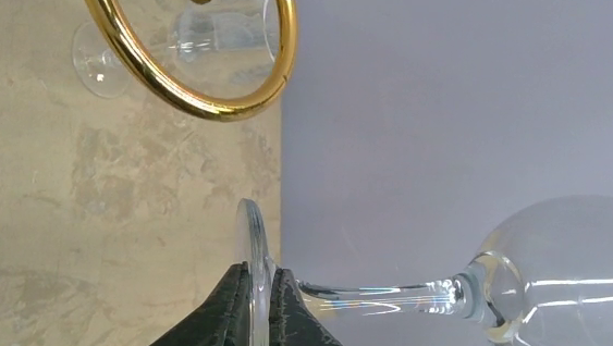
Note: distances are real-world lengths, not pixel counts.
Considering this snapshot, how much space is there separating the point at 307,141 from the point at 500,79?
30.9cm

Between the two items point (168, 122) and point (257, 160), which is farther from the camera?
point (257, 160)

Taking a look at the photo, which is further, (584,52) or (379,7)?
(379,7)

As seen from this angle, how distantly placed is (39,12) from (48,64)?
0.039 m

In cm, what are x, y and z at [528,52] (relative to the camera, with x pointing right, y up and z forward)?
(31.3, 16.9, 68.2)

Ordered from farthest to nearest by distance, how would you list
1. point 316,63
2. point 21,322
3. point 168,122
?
1. point 316,63
2. point 168,122
3. point 21,322

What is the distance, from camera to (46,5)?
1.203 feet

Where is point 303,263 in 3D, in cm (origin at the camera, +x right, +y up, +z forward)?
(-0.7, -15.5, 78.9)

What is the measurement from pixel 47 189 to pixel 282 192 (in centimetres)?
47.8

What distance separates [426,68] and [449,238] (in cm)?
26.3

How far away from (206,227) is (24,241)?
0.235m

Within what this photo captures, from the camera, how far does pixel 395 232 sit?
0.734m

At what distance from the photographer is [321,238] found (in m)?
0.779

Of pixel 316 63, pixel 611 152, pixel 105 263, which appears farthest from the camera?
pixel 316 63

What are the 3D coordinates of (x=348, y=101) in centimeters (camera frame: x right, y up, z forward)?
(6.8, 11.6, 77.8)

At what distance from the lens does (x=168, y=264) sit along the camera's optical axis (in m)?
0.492

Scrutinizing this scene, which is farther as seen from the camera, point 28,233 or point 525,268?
point 28,233

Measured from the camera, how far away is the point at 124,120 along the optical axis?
0.441 m

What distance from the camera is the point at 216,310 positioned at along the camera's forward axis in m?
0.102

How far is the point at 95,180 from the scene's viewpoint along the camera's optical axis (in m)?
0.405

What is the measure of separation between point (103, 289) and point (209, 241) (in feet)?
0.551

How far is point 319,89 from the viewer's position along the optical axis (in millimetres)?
799

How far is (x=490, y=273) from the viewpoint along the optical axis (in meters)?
0.174
